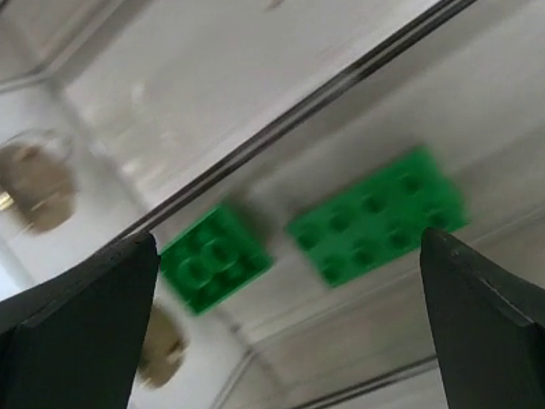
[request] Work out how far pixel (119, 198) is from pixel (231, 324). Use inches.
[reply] approx. 3.1 inches
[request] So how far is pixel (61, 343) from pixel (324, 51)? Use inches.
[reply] approx. 5.3 inches
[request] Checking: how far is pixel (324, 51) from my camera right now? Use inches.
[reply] approx. 7.5 inches
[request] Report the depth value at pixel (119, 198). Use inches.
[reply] approx. 10.1 inches
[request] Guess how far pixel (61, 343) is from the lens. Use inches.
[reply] approx. 3.8 inches
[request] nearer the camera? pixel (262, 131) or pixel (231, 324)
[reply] pixel (262, 131)
